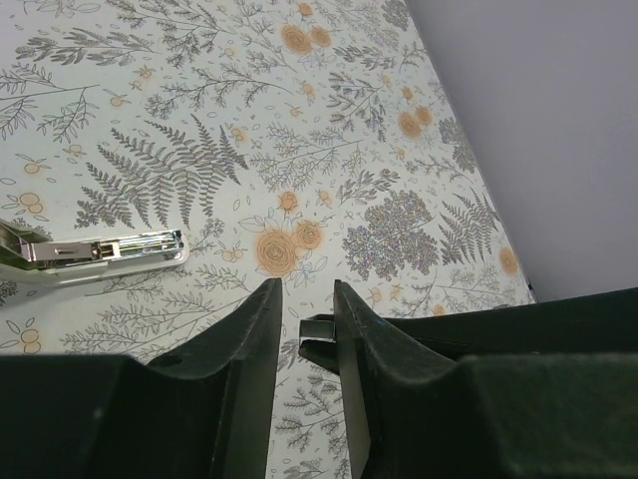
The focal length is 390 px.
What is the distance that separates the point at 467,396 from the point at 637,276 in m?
0.622

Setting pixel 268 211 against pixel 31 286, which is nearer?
pixel 31 286

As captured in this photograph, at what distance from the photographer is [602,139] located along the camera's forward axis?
0.492m

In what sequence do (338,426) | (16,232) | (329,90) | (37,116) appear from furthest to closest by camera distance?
(329,90)
(338,426)
(37,116)
(16,232)

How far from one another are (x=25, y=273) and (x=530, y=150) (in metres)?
0.607

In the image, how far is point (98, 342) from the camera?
27.2 cm

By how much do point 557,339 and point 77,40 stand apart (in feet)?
1.294

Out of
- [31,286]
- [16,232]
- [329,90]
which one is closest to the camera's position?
[16,232]

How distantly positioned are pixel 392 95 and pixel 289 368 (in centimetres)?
37.8

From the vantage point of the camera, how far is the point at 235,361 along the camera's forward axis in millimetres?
73

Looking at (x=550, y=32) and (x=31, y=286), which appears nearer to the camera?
(x=31, y=286)

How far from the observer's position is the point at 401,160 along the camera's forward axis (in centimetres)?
49.4

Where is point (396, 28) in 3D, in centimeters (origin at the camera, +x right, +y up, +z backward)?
(12.5, 31.6, -57.1)

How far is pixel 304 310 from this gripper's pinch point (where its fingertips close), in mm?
219

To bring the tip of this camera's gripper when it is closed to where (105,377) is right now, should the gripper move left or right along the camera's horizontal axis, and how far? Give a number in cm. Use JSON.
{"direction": "left", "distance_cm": 1.6}

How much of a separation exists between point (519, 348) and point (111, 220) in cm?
28.7

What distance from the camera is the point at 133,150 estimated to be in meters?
0.323

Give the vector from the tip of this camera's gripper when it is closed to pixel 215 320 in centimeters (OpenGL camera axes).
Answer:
(-7.6, -4.5, -17.0)

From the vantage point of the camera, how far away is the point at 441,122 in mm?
562

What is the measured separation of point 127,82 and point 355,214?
0.252 m

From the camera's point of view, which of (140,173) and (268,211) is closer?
(140,173)

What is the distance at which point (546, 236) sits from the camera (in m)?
0.572

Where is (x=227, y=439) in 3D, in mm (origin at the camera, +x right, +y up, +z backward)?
(-13, -30, -60)

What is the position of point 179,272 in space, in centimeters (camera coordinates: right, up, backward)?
(-10.6, -2.4, -31.5)

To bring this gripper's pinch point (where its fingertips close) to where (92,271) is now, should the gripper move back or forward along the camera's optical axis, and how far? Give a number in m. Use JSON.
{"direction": "forward", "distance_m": 0.118}

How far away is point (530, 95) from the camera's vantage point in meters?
0.541

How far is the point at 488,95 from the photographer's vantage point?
1.919ft
